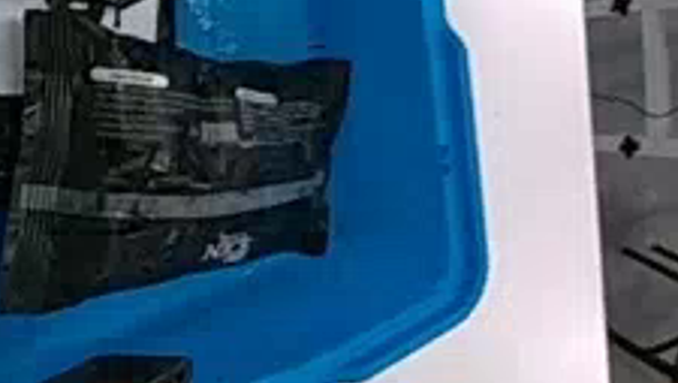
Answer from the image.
The spot at x=540, y=73 is at a depth of 15.9in.
Weighing the black packet located at x=179, y=170 against the spot at x=16, y=10 for camera distance, the nearer is the spot at x=16, y=10.
Taking depth into account, the spot at x=16, y=10 and the black packet located at x=179, y=170 are 2.6in apart.
The real-world distance between the spot at x=604, y=378 and the spot at x=381, y=137 is approximately 12.7in.
From the viewpoint of this photo, the spot at x=426, y=128 is 10.6in away.
In this image, the depth of the spot at x=604, y=378 is roughly 19.2in.
The picture puts the spot at x=664, y=73 at a depth of 44.7in.
